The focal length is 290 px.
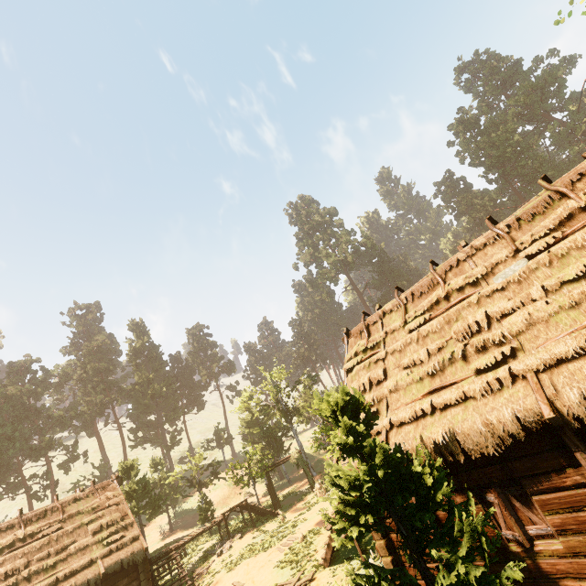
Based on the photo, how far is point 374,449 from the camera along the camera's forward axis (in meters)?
6.94

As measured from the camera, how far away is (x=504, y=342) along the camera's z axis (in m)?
7.14

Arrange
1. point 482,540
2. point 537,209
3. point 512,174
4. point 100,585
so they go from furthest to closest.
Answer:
point 512,174 > point 100,585 > point 537,209 > point 482,540

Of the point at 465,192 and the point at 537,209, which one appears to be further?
the point at 465,192

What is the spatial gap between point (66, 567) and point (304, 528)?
12704 mm

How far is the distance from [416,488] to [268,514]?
2361 centimetres

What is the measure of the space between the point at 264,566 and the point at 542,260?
60.8ft

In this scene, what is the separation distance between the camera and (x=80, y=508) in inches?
720

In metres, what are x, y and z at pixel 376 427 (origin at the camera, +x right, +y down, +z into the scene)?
(2.50, 4.01, 8.75)

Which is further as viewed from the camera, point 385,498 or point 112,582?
point 112,582

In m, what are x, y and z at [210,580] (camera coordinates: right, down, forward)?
(-4.79, 16.58, 16.92)

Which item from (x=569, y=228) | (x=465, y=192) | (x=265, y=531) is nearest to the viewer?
(x=569, y=228)

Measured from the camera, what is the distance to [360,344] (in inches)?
487

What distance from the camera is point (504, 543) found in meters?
6.55

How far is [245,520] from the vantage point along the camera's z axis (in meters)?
25.2

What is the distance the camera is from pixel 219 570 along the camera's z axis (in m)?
17.4

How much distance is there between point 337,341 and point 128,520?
65167mm

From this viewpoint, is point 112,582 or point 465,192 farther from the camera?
point 465,192

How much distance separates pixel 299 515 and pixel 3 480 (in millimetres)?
41507

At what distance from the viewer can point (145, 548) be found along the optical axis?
16.4 meters

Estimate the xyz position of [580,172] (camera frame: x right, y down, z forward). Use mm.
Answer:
(7960, -3339, 8125)

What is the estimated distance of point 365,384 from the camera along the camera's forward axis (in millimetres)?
10469

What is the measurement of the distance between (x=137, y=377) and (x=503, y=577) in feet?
197
